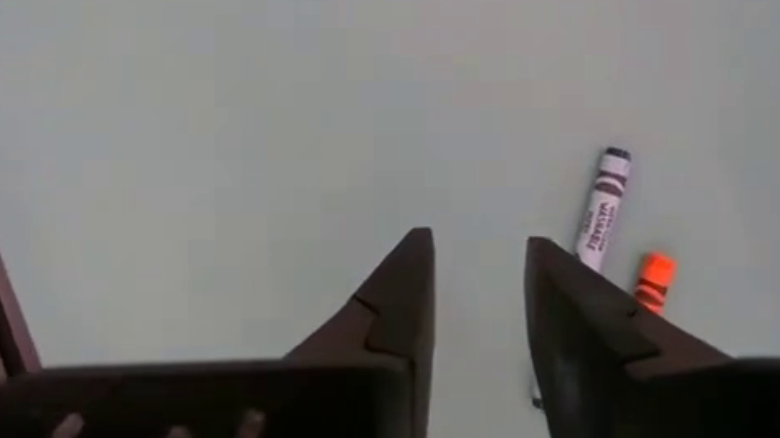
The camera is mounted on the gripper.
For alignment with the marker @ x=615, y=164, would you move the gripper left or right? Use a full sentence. The marker @ x=615, y=164 lies to the gripper's right.
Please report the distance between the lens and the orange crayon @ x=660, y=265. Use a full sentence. Looking through the camera, the orange crayon @ x=660, y=265 is about 5.9 inches away.
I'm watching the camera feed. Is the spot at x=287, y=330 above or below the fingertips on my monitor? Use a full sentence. In the photo, the spot at x=287, y=330 is below the fingertips.
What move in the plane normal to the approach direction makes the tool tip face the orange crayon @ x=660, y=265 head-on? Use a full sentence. The gripper is lined up with the orange crayon @ x=660, y=265 once it moves 2.1 inches right and 0.9 inches down.
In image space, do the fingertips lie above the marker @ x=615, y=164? No.
